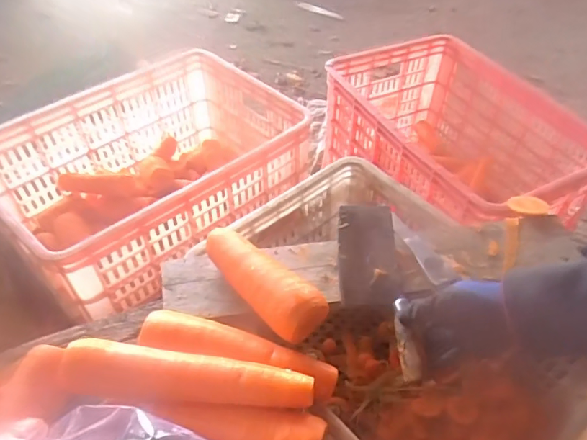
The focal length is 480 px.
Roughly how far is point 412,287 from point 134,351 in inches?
12.98

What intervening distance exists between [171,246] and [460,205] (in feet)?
1.554

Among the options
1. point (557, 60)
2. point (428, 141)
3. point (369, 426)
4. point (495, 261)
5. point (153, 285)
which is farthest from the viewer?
point (557, 60)

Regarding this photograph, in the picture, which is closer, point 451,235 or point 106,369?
point 106,369

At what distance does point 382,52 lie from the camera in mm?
1055

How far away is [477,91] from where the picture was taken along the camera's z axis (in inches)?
42.17

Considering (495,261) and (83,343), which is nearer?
(83,343)

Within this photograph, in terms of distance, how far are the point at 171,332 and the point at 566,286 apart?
39.1 cm

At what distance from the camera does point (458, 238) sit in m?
0.653

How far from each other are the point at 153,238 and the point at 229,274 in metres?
0.241

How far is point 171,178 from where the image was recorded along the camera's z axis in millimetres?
1036

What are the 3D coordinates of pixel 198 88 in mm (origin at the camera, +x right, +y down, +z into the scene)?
(-208, -289, 1098)

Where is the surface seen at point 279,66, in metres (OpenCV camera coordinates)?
(-0.044, -0.497, 1.594)

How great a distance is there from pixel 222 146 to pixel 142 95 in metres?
0.233

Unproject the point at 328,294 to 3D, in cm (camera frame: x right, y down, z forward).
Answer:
(4.3, 9.3, 59.7)

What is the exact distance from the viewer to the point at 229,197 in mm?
852

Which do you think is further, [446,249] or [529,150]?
[529,150]

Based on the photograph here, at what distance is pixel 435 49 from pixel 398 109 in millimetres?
164

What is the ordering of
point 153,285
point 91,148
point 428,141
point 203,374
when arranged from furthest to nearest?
point 428,141
point 91,148
point 153,285
point 203,374

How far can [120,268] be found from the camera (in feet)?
2.522

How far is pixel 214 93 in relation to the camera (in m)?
1.106

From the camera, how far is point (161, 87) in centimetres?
106.4

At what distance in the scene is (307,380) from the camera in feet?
1.542
